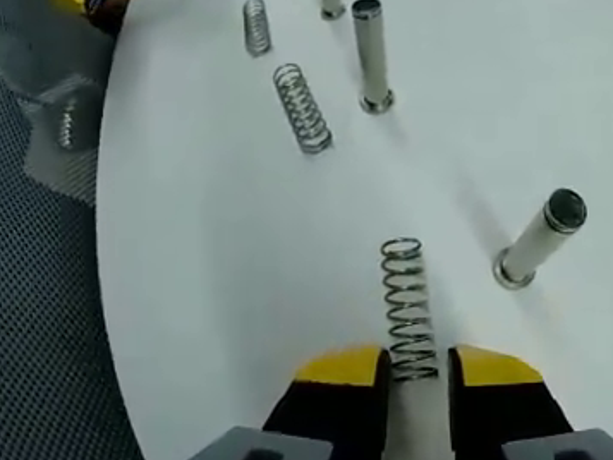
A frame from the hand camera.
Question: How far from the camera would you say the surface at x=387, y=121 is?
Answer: About 0.163 m

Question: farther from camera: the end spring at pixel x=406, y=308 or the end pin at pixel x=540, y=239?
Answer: The end spring

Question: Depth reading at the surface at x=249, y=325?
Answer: About 0.144 m

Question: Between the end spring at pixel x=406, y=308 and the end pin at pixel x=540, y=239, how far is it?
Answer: About 0.058 m

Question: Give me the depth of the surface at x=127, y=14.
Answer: About 0.305 m

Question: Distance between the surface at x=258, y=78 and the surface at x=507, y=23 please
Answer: About 0.157 m

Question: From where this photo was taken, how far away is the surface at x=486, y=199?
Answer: About 0.135 m

